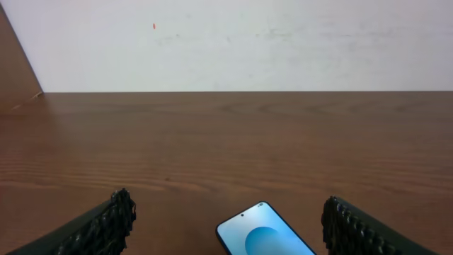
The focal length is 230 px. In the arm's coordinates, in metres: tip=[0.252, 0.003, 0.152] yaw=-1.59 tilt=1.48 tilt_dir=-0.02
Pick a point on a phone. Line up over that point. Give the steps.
Phone: pixel (255, 233)
Spot straight below the gripper: below the image
Gap right in the image ≈ 0.028 m
Gap up in the image ≈ 0.093 m
Image right, in the arm's axes = (cos(yaw), sin(yaw)) = (cos(-1.59), sin(-1.59)) = (-0.019, -1.000)
Image up, in the arm's axes = (-sin(yaw), cos(yaw)) = (1.000, -0.019)
Move = gap right × image right + gap up × image up = 0.028 × (-0.019, -1.000) + 0.093 × (1.000, -0.019) = (0.092, -0.030) m
Goal = tip + move = (0.252, 0.003) + (0.092, -0.030) = (0.344, -0.027) m
Length of the move = √(0.092² + (-0.030)²) = 0.097 m
Lined up before the move (within 0.02 m)? 0.097 ≥ 0.02, so no
